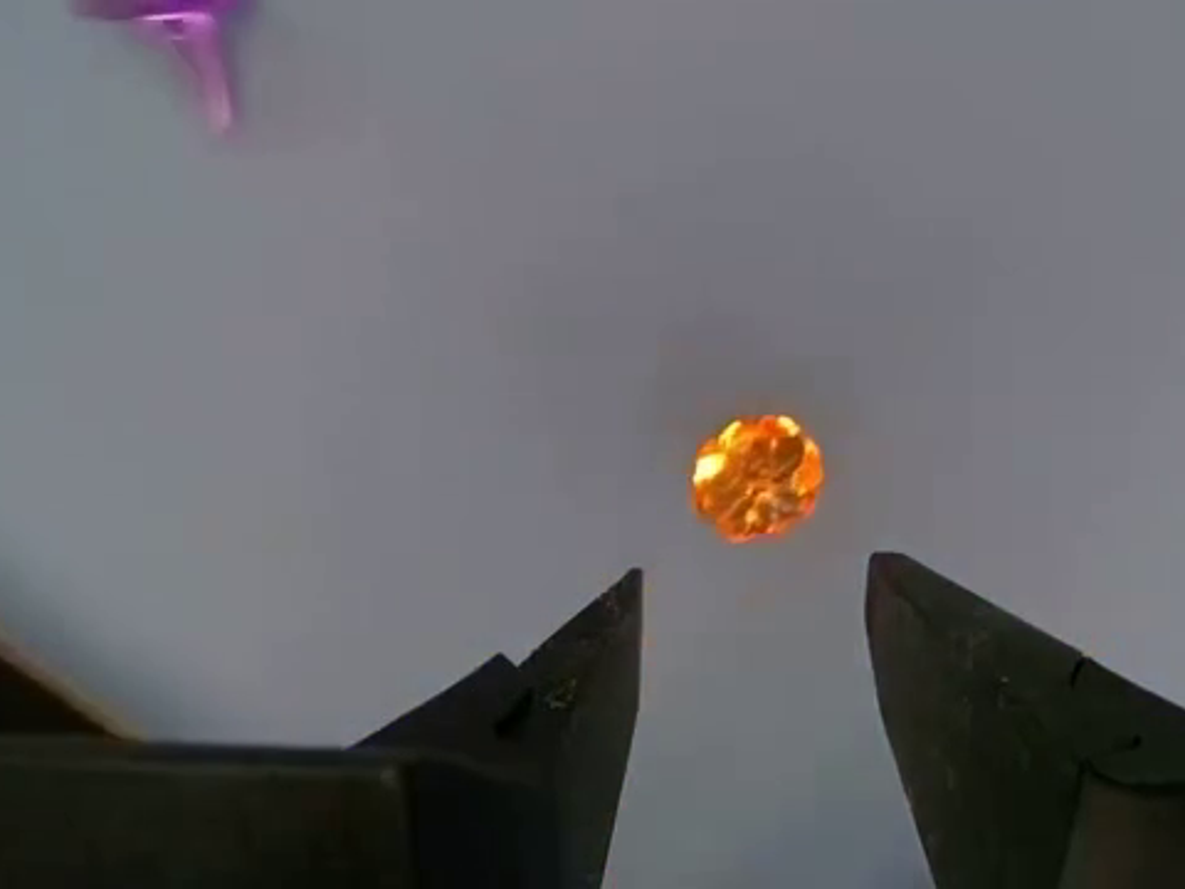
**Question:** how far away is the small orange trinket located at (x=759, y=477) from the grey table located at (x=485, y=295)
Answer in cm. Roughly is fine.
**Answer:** 6

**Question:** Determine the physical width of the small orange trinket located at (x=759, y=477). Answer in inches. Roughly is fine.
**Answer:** 1

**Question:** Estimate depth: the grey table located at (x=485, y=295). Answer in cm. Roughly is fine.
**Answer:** 14

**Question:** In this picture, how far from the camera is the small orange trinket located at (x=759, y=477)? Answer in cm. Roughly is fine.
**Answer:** 15

